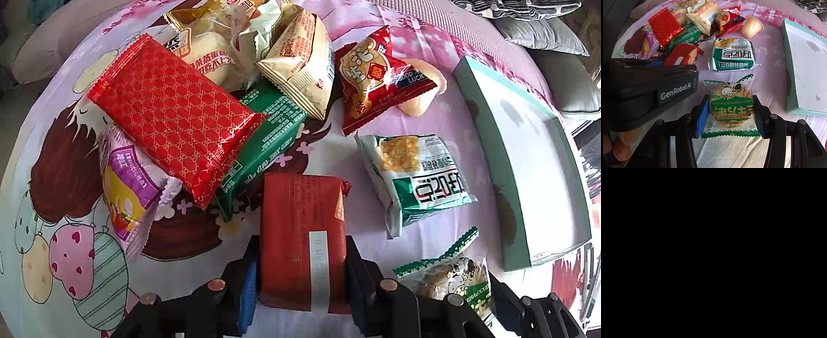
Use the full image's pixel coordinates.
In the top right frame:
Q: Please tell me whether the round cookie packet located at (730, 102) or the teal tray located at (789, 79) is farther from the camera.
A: teal tray
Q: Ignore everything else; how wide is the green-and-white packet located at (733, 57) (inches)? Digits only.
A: 2.4
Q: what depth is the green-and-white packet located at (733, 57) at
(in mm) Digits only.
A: 140
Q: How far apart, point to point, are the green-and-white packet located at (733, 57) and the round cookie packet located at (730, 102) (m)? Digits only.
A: 0.067
